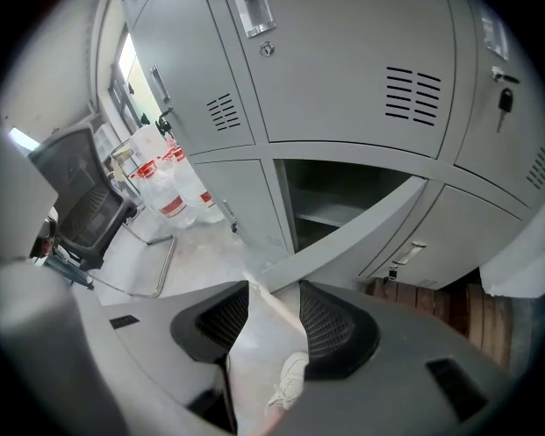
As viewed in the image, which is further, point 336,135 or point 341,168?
point 341,168

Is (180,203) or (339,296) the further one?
(180,203)

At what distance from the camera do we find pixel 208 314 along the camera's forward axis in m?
0.055

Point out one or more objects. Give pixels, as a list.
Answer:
- open locker door (361,234)

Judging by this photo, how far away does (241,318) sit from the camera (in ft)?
0.280

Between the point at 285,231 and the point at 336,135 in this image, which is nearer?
the point at 336,135

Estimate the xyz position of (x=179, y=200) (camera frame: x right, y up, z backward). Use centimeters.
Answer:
(-64.6, 12.0, -81.0)

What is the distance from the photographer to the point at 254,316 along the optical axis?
475 mm

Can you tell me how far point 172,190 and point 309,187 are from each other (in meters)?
0.837

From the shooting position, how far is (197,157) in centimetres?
33.9

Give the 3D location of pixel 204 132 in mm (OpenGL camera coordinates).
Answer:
(-158, 198, -254)

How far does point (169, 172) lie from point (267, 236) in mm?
734

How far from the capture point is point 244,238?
688 millimetres

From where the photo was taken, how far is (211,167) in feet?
1.133

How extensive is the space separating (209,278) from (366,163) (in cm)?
77.5

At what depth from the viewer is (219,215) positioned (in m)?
0.865

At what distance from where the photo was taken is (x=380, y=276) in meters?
0.349

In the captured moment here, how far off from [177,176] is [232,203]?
49.3 cm
